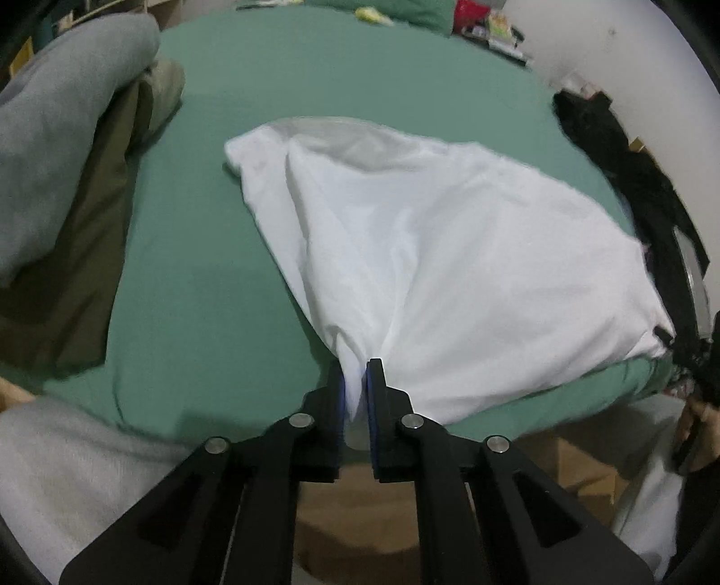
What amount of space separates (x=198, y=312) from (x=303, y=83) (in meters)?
0.287

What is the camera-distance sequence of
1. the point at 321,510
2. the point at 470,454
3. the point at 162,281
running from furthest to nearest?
the point at 162,281
the point at 321,510
the point at 470,454

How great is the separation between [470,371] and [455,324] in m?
0.027

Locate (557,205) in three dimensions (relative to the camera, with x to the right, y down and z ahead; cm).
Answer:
(21.2, -9.3, 22.4)

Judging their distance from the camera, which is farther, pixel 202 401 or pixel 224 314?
pixel 224 314

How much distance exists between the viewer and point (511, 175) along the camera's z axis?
0.221 m

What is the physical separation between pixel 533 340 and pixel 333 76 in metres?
0.364

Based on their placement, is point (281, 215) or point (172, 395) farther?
point (281, 215)

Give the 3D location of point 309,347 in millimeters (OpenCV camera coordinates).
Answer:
(-24, 27, 141)

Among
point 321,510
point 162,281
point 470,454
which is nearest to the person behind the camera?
point 470,454

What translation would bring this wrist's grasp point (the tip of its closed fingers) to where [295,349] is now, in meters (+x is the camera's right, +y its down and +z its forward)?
(-0.031, -0.006, 0.009)

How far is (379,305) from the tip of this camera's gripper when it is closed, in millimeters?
32

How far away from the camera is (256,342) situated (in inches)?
5.36

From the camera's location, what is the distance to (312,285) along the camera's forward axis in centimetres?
13.7

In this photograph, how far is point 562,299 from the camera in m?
0.163

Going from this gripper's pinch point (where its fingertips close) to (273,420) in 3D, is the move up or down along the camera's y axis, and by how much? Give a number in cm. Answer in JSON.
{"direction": "down", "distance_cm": 2.7}

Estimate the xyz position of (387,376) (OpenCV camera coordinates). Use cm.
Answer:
(1.5, 3.9, 12.7)

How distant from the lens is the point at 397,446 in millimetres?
71

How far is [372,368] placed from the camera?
0.107 m

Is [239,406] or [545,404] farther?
[545,404]

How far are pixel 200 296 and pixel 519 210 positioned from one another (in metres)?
0.245

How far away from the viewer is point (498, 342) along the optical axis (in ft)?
0.464

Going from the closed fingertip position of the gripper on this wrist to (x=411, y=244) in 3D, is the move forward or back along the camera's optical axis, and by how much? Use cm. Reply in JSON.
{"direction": "forward", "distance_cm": 3.2}

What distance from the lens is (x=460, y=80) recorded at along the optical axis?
385 millimetres

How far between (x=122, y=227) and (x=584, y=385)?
14.77 inches

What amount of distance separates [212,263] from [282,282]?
0.147 feet

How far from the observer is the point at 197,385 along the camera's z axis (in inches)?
4.73
